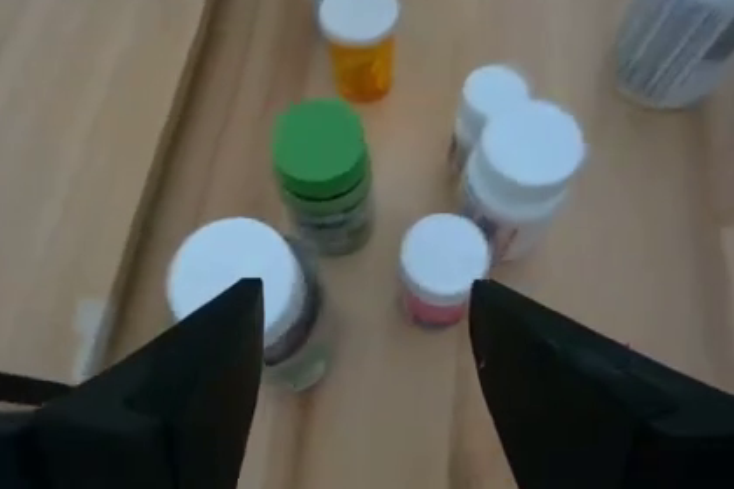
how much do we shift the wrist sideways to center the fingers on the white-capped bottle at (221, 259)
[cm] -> The side offset from the fingertips to the white-capped bottle at (221, 259) works out to 5.0 cm left.
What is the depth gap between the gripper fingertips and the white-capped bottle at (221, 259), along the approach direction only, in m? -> Ignoring sideways offset, the white-capped bottle at (221, 259) is ahead of the fingertips along the approach axis by 0.100 m.
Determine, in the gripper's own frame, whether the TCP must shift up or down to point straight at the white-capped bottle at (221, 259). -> In gripper coordinates, the vertical direction toward the white-capped bottle at (221, 259) is down.
